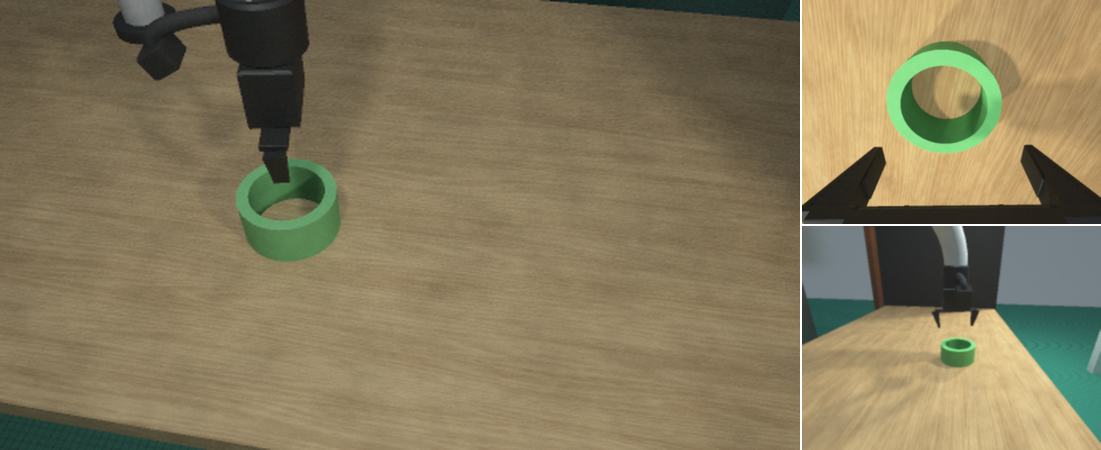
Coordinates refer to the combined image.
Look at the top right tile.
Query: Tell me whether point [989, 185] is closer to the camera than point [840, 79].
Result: nope
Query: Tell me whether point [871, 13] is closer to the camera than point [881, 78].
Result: yep
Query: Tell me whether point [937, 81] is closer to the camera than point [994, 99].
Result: nope
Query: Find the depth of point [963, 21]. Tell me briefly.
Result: Roughly 168 mm.
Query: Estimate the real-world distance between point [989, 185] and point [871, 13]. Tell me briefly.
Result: About 262 mm.
